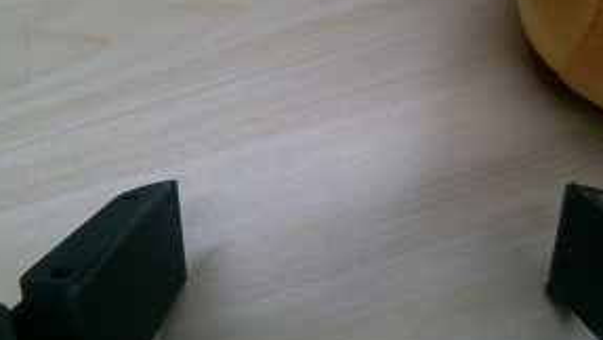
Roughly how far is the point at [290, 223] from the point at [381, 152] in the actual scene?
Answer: 3.2cm
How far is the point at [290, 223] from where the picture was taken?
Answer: 11.4cm
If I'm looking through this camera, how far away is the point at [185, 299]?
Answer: 10.8cm
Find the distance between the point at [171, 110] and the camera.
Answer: 13.4cm
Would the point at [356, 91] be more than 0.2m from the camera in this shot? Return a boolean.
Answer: false
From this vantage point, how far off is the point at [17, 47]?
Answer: 15.1cm
